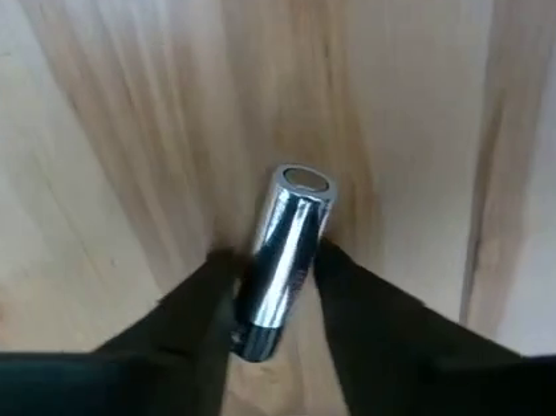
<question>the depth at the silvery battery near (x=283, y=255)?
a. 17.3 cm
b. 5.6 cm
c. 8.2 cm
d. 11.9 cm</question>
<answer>c. 8.2 cm</answer>
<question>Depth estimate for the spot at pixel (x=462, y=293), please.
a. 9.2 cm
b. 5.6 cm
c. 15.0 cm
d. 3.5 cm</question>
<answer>a. 9.2 cm</answer>
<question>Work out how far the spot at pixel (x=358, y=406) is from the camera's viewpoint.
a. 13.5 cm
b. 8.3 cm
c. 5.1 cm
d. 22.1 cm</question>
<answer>b. 8.3 cm</answer>
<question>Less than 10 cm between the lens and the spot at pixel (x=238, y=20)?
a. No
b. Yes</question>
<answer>b. Yes</answer>
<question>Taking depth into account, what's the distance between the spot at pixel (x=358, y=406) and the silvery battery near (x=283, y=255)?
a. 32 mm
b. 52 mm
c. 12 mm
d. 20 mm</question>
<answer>a. 32 mm</answer>
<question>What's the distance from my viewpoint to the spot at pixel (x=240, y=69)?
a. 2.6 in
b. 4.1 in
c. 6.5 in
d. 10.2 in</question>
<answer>a. 2.6 in</answer>
